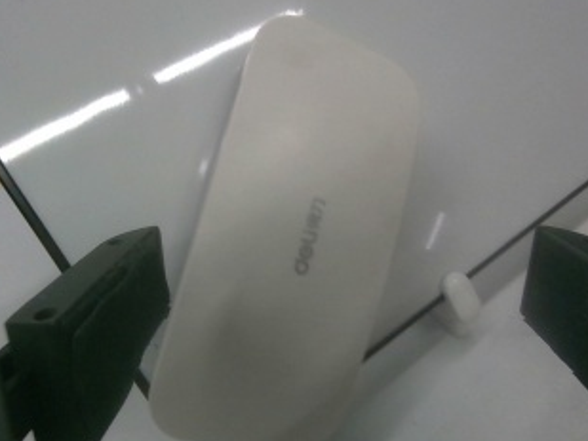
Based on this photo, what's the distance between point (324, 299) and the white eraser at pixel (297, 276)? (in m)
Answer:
~0.012 m.
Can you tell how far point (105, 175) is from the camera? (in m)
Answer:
~0.132 m.
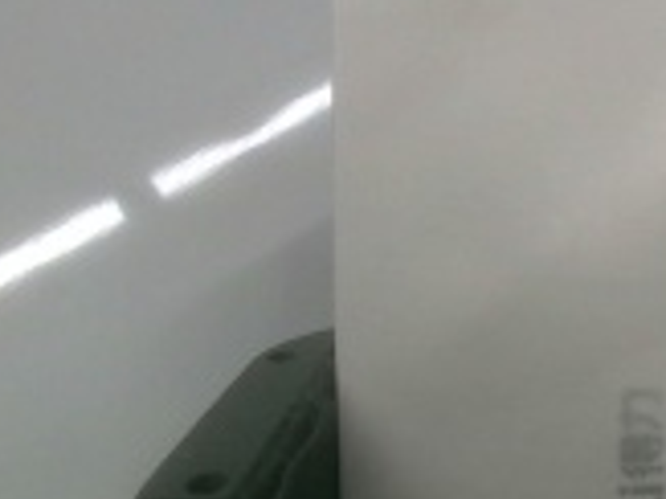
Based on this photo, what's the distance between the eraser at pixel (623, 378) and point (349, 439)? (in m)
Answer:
~0.028 m.
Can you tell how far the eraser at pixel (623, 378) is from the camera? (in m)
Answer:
~0.083 m.
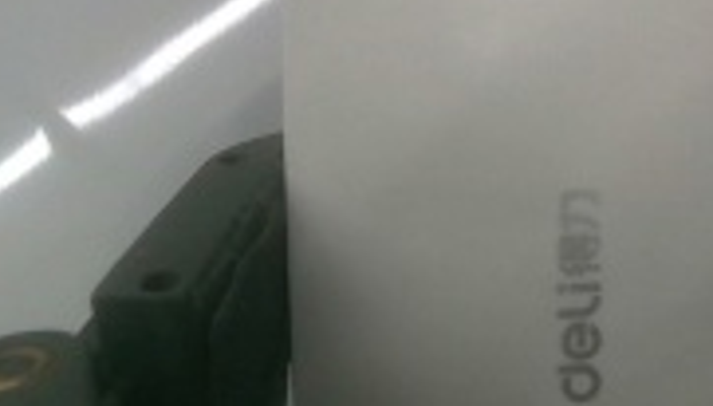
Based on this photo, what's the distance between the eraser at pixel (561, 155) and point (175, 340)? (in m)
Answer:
~0.041 m.
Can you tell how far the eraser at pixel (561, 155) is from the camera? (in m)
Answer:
~0.086 m.
